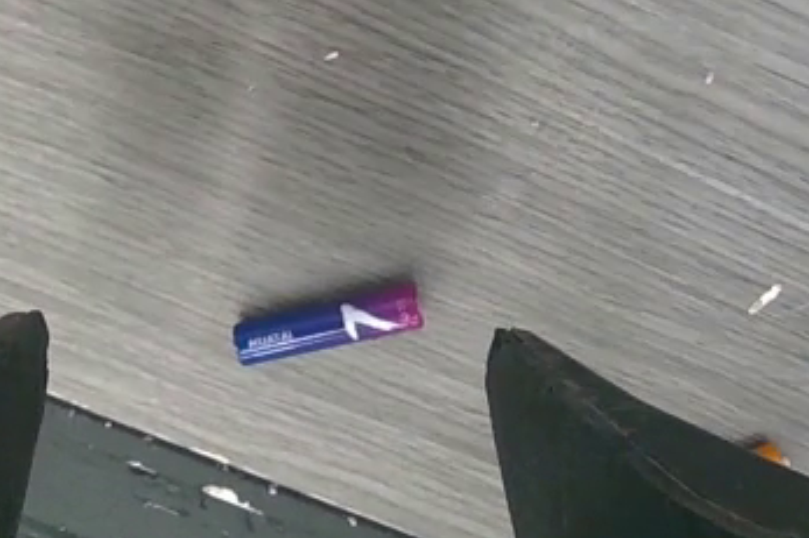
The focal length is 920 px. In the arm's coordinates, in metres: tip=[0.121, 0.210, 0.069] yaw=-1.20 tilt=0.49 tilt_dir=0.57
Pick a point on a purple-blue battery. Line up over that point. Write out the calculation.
Purple-blue battery: at (383, 313)
Going straight down, the gripper lands at: (296, 218)
Offset right in the picture: about 0.021 m
Offset up in the picture: about -0.019 m
Picture right, in the arm's axes = (cos(yaw), sin(yaw)) = (cos(-1.20), sin(-1.20)) = (0.362, -0.932)
Picture up, in the arm's axes = (-sin(yaw), cos(yaw)) = (0.932, 0.362)
Move = offset right * picture right + offset up * picture up = 0.021 * (0.362, -0.932) + (-0.019) * (0.932, 0.362) = (-0.010, -0.026) m
Target = tip + move = (0.121, 0.210) + (-0.010, -0.026) = (0.111, 0.184) m
Length of the move = sqrt((-0.010)^2 + (-0.026)^2) = 0.028 m
Lined up already (within 0.02 m)? 0.028 >= 0.02, so no
